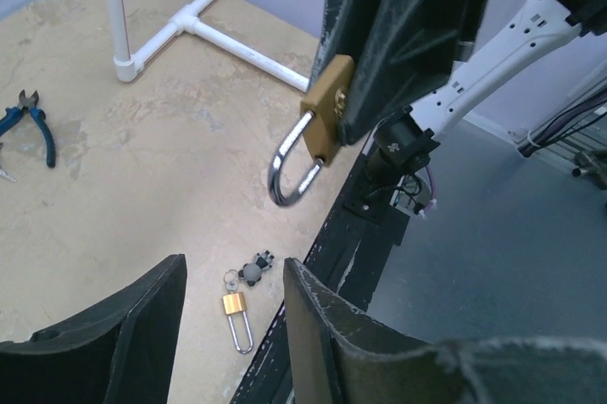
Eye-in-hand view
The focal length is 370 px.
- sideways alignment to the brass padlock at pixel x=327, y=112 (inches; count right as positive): +1.5
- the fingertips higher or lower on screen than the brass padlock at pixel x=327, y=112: lower
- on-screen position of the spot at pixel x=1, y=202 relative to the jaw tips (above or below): above
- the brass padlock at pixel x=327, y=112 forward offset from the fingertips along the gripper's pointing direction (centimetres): 4.0
